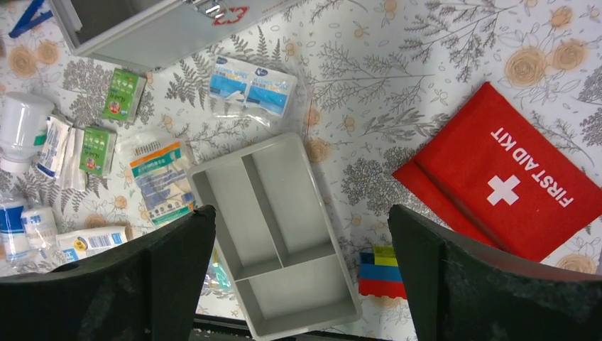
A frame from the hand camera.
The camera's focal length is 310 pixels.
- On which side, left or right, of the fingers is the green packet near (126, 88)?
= left
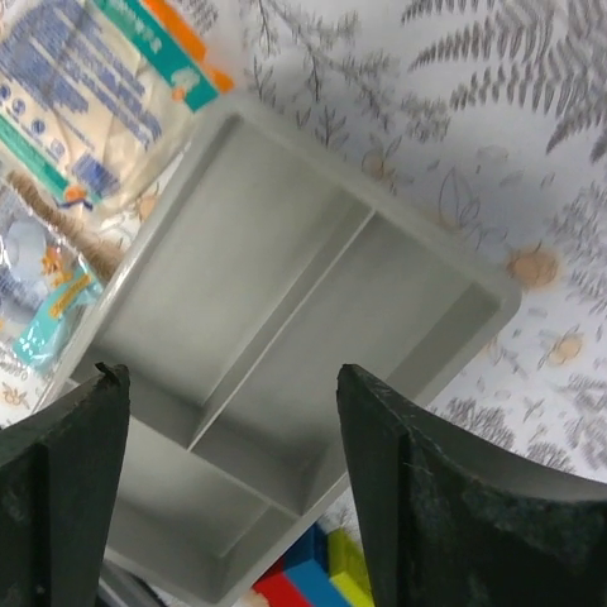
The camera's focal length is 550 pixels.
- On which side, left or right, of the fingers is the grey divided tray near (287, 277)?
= right
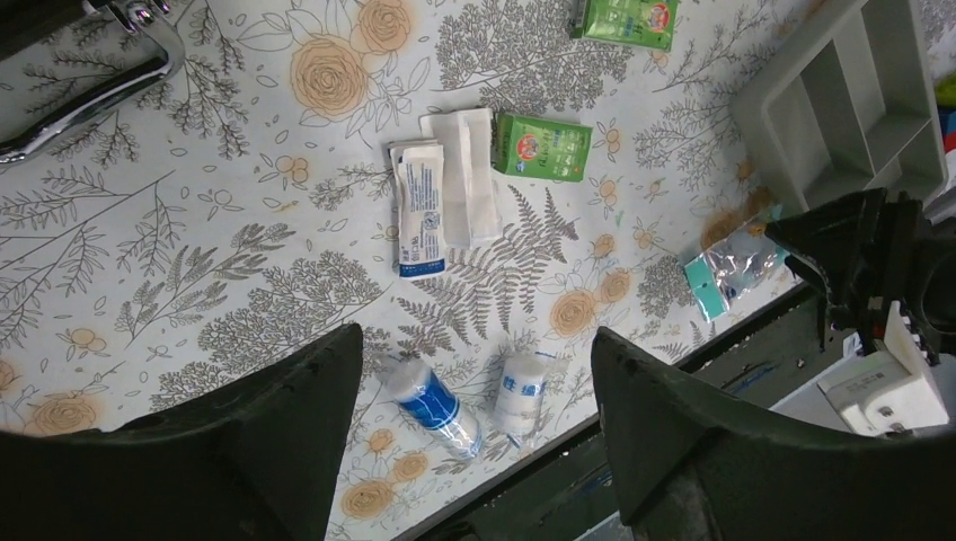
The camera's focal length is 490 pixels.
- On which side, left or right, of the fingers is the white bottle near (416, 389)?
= left
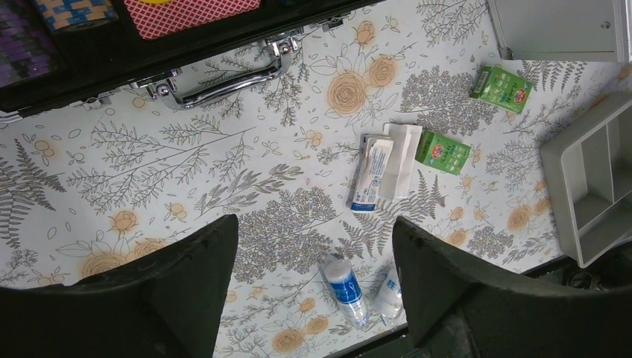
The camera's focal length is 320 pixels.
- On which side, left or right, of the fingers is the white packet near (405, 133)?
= right
